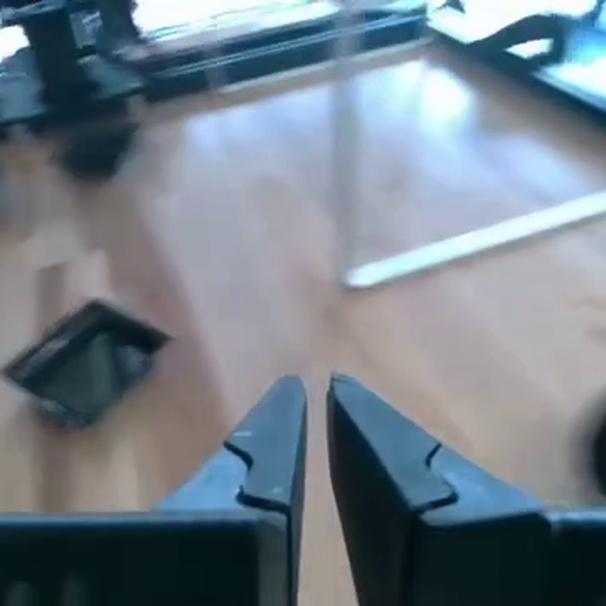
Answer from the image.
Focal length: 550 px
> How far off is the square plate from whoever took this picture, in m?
0.271
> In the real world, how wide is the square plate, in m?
0.061
